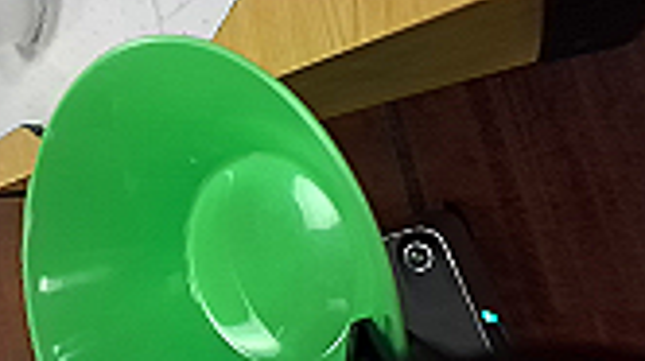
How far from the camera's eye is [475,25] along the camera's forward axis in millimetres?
176

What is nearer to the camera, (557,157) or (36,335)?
(36,335)

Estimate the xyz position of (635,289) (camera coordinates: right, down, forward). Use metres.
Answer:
(0.657, 0.229, 0.738)

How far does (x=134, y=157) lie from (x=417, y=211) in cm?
87.2

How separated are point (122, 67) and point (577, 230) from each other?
0.93m

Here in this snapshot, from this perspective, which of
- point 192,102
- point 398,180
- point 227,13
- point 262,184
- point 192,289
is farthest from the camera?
point 398,180

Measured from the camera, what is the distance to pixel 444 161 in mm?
913

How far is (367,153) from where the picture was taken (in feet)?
3.35

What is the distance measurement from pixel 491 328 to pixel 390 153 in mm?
501

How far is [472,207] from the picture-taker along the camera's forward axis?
2.921ft

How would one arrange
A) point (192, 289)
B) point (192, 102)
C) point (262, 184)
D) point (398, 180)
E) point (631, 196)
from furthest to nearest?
point (398, 180) → point (631, 196) → point (192, 289) → point (262, 184) → point (192, 102)

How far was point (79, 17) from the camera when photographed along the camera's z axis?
372 millimetres

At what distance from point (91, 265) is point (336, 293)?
0.13 m

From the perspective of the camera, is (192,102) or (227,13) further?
(227,13)

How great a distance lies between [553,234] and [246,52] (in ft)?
2.78

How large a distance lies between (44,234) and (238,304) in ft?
0.33

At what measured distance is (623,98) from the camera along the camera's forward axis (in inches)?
28.33

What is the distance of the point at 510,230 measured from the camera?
33.51 inches

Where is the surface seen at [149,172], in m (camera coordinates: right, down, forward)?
(-0.090, -0.004, 0.182)

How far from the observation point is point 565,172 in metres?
0.78

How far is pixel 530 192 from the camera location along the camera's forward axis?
2.698ft

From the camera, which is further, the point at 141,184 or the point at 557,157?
the point at 557,157

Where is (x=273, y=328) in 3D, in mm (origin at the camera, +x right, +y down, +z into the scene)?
(-25, 75, 178)
